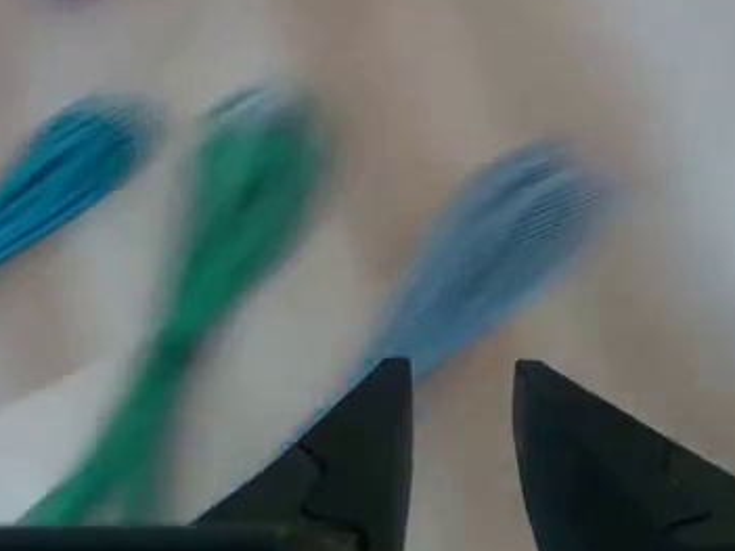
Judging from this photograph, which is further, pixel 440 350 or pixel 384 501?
pixel 440 350

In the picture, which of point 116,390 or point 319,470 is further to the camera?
point 116,390

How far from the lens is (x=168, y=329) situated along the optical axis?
20.0cm

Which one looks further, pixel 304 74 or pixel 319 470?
pixel 304 74

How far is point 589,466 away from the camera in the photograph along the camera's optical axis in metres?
0.073

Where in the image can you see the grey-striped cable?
(484, 246)

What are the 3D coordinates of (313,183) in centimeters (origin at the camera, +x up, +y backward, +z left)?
(2.5, -18.9, 1.5)

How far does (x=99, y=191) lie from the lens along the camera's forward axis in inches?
8.30

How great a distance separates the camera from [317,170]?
189 millimetres

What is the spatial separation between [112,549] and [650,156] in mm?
152

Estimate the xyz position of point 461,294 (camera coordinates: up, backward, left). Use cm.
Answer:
(-0.5, -16.9, -2.3)

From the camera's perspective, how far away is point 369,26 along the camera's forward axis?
0.189m

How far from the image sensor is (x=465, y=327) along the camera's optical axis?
16.8cm

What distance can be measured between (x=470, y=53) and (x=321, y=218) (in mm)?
59

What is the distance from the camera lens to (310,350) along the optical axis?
18.4 cm

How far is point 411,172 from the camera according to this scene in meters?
0.179

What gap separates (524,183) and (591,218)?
1.8 cm

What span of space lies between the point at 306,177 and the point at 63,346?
93 millimetres
